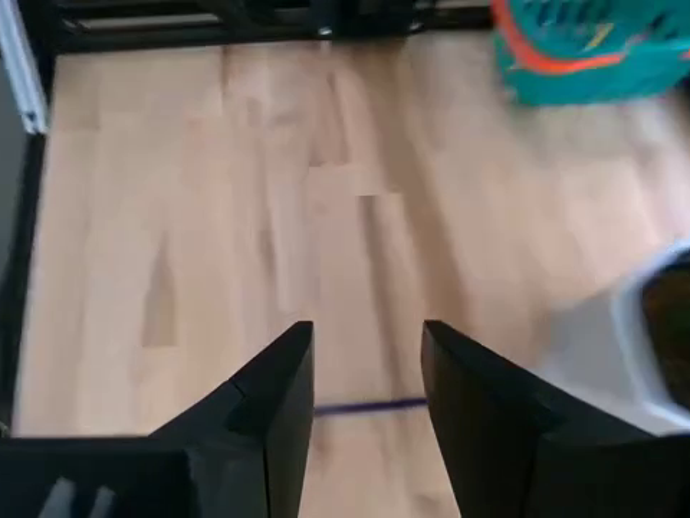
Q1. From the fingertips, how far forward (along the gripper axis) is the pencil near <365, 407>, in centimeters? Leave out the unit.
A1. 23.5

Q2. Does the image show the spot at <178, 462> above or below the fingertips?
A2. below

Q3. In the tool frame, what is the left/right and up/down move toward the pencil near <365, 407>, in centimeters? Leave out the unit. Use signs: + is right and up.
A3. 2.1, -20.4

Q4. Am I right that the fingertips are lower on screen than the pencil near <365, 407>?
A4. no

